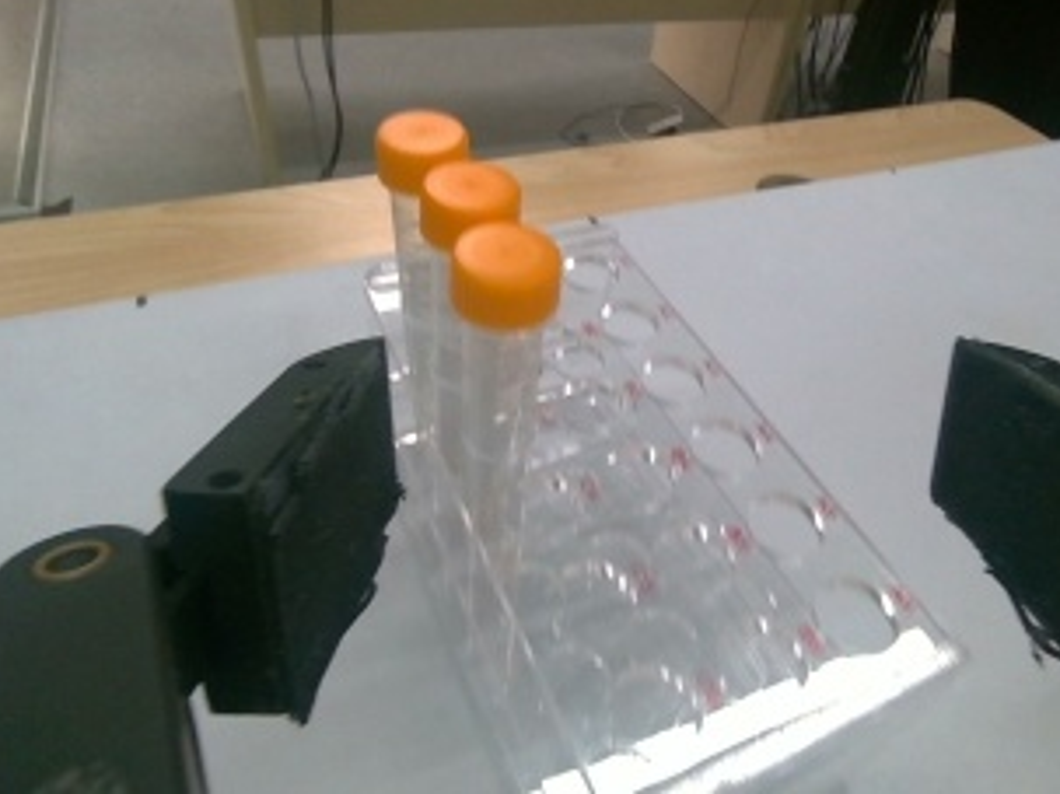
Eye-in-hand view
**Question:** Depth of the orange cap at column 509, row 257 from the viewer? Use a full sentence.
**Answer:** The camera is separated from the orange cap at column 509, row 257 by 14.0 cm.

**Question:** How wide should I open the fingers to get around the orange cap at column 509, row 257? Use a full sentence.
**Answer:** The orange cap at column 509, row 257 measures 2.0 cm across.

